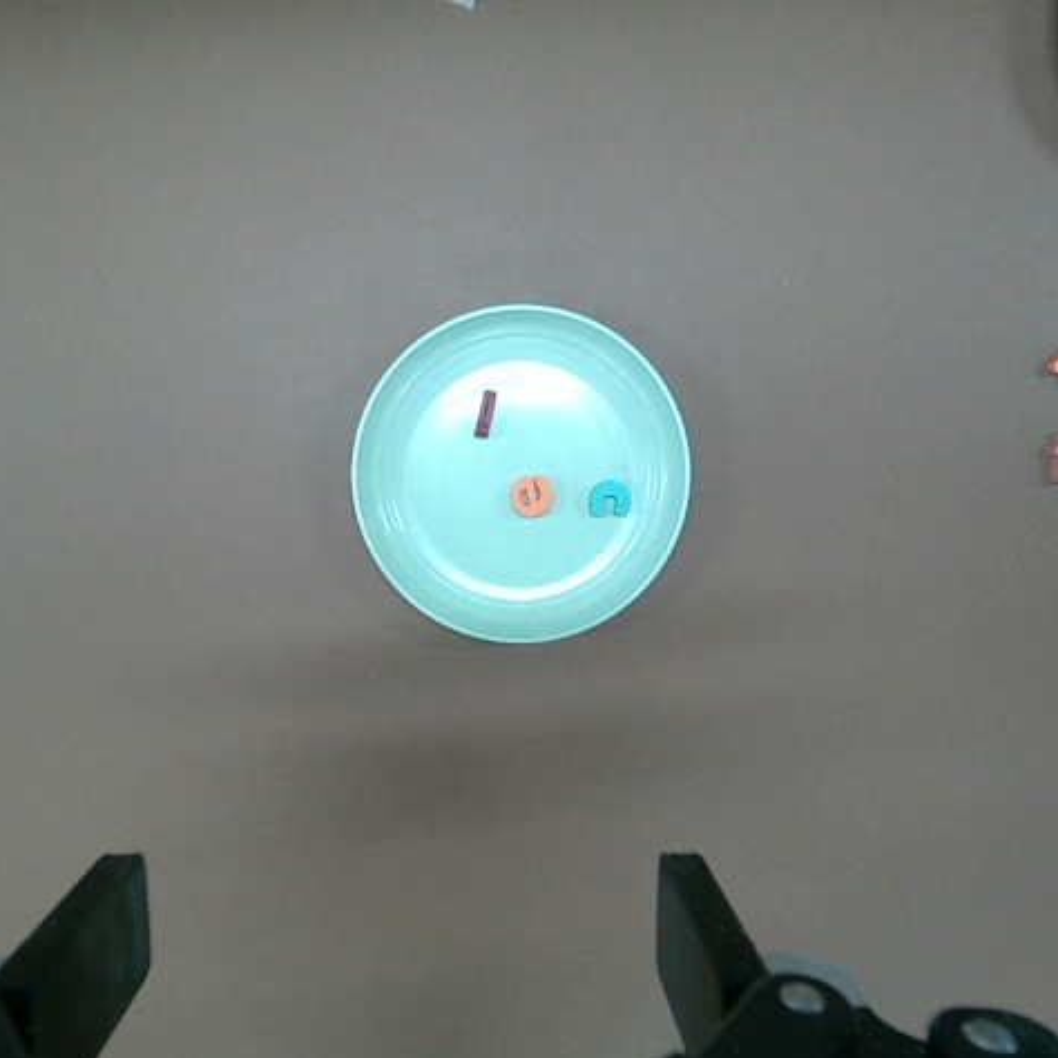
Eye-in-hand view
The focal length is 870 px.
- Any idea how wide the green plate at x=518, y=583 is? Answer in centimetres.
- 19.7 cm
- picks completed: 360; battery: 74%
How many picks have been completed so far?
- So far, 360 picks have been completed.
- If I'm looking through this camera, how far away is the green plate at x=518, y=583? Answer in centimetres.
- 53.0 cm
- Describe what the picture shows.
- A light turquoise plate with three small letter-shaped pieces on it, one dark purple, one orange and one blue, sits on a plain grey-brown surface in front of an open black gripper.
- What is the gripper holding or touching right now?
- Nothing, it's empty
